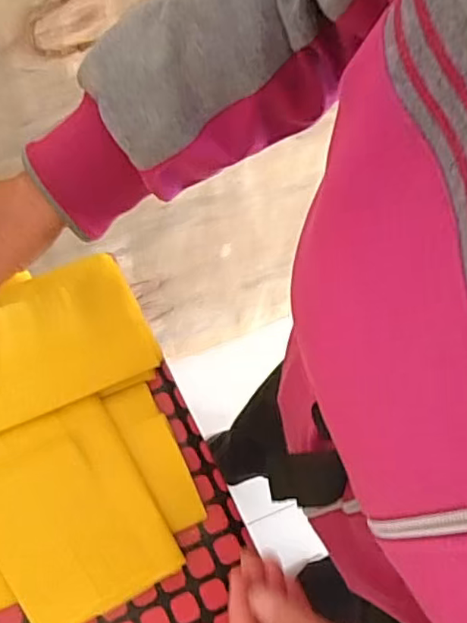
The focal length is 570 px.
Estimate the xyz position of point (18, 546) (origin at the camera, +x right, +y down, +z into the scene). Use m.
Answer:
(-0.158, 0.174, 0.376)

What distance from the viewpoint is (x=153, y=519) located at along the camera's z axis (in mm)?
416

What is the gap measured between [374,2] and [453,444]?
0.197m

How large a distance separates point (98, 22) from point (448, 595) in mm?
614

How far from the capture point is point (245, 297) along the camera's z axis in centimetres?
123.8

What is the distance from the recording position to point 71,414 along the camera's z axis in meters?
0.432

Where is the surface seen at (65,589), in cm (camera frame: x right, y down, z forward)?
(-12.2, 20.3, 37.1)

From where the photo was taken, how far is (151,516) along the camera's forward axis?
1.367 feet

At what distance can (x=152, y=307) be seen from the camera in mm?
1100

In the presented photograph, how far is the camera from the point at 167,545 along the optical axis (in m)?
0.407

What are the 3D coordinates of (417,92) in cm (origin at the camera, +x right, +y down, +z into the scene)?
(5.0, -5.8, 18.7)

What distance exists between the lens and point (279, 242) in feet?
3.718

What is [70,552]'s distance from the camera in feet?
1.261

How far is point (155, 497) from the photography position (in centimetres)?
42.7
